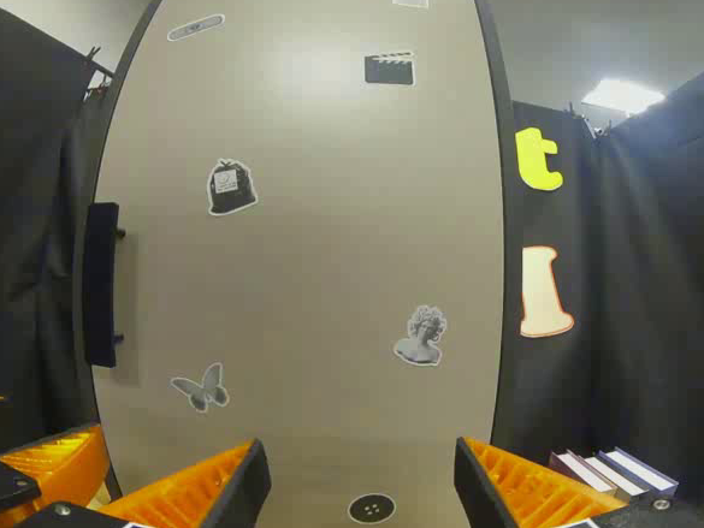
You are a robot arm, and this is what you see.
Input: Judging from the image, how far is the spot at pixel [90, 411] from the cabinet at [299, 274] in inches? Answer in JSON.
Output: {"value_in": 10.6}
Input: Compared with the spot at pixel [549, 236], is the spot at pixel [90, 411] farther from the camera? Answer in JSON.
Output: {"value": false}
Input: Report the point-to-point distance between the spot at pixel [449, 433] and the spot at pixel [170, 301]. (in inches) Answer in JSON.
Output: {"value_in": 10.8}
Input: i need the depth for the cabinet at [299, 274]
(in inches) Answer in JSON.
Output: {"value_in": 12.0}
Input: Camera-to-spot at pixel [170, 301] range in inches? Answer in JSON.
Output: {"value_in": 11.9}
